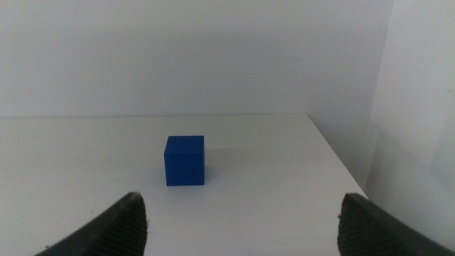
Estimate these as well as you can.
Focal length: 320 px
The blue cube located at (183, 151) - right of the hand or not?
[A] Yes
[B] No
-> B
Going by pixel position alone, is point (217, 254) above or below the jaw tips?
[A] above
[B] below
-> B
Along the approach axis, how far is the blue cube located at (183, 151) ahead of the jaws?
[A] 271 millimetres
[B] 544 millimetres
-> A
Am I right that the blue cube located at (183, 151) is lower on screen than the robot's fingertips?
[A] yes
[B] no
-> B
